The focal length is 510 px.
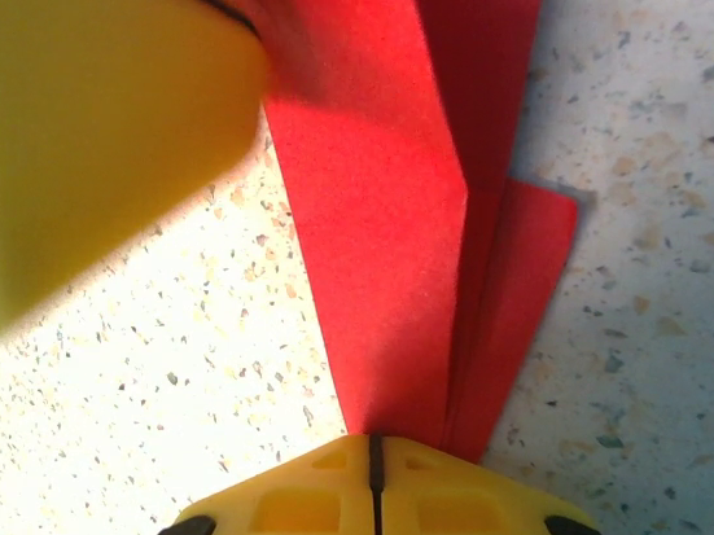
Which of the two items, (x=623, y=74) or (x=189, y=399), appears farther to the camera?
(x=189, y=399)

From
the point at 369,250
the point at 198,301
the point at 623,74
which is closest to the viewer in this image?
the point at 623,74

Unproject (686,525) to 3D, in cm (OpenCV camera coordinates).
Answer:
(4.6, 3.6, 6.8)

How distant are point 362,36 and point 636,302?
56 millimetres

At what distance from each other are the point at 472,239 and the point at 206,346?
70 mm

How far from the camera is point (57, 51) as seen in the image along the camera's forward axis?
0.127 ft

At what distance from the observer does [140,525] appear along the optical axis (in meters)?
0.145

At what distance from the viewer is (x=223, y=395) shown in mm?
116

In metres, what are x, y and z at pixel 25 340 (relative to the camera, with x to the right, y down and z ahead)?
(-0.107, 0.023, 0.165)

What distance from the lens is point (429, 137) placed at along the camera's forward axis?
7.6 centimetres

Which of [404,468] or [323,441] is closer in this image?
[404,468]

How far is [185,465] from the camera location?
128mm

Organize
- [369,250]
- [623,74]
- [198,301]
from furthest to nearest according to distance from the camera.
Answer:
[198,301] → [369,250] → [623,74]

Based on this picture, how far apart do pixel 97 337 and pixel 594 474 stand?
12.7cm

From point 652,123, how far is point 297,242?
0.200 feet

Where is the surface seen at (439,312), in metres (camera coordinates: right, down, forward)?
(0.013, 0.007, 0.079)

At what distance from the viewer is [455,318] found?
78mm

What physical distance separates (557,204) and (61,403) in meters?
0.158

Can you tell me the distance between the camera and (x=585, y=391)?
0.237 ft

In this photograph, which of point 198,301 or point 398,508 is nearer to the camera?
point 398,508

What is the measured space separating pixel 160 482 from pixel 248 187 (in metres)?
0.087

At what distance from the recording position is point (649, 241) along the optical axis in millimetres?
65

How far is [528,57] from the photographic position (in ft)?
0.222
